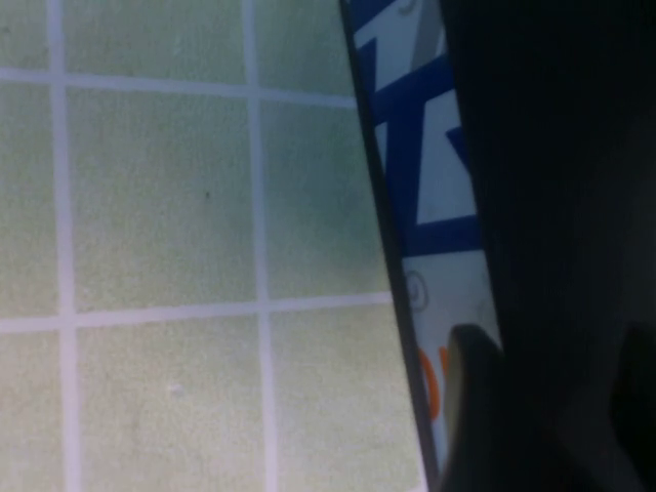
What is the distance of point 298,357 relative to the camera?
0.466 ft

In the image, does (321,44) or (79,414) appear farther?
(321,44)

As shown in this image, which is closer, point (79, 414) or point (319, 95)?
point (79, 414)

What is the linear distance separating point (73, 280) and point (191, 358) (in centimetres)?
2.8

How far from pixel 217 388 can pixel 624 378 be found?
81 mm

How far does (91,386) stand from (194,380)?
20mm

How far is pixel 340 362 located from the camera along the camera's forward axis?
5.77 inches

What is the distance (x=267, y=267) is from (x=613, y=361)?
7.7 centimetres

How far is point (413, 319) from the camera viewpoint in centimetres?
14.9

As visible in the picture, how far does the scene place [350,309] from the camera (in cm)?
14.8

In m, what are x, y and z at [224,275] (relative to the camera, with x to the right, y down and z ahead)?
(-0.022, 0.003, 0.135)

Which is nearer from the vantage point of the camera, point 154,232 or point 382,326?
point 154,232

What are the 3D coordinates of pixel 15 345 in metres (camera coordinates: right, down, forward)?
(-0.058, 0.016, 0.117)

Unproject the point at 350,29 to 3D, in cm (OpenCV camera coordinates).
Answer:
(0.6, -5.6, 15.2)

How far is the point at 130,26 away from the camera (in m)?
0.130

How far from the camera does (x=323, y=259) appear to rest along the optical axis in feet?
0.479

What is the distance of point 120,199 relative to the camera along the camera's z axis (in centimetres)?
12.6

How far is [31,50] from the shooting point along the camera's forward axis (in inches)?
4.76

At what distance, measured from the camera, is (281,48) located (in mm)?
145

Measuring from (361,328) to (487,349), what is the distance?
50mm

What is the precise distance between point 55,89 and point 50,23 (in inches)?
0.53
